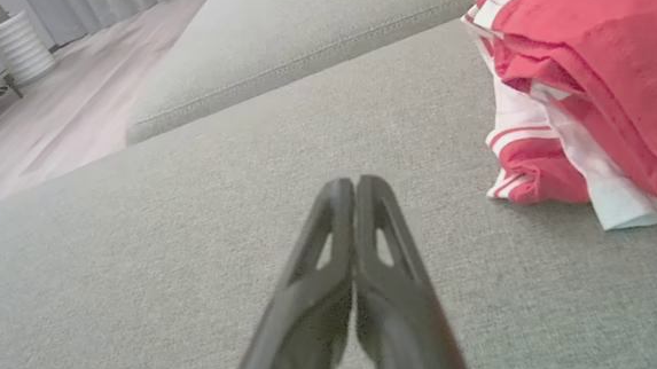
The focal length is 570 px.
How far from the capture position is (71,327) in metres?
0.310

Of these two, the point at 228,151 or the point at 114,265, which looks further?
the point at 228,151

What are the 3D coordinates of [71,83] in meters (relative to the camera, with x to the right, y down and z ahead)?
(-1.325, -0.527, 2.930)

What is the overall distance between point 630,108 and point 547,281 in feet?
0.224

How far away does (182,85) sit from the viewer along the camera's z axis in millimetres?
733

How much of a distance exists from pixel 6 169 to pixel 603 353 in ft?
7.566

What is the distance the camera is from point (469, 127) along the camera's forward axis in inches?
11.59

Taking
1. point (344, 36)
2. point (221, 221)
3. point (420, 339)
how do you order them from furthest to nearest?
point (344, 36) > point (221, 221) > point (420, 339)

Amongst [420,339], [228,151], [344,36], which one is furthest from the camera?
[344,36]

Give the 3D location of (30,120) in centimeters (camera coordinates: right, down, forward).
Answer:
(-135.2, -29.1, 258.8)

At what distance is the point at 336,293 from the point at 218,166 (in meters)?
0.320

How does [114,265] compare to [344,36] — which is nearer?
[114,265]

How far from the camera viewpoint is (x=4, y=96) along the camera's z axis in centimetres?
337.0

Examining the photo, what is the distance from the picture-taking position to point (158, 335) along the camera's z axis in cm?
27.4

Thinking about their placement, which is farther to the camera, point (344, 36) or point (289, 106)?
point (344, 36)

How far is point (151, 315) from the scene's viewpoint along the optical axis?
0.289m

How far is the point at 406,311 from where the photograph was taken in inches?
2.95

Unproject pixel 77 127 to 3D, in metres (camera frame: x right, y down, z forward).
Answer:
(-0.944, -0.216, 2.148)

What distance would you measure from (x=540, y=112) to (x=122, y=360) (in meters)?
0.229

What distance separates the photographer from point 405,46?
0.447 meters

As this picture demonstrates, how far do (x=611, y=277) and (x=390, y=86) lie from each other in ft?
0.703

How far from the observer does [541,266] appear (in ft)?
0.692

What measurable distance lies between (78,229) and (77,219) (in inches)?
0.87
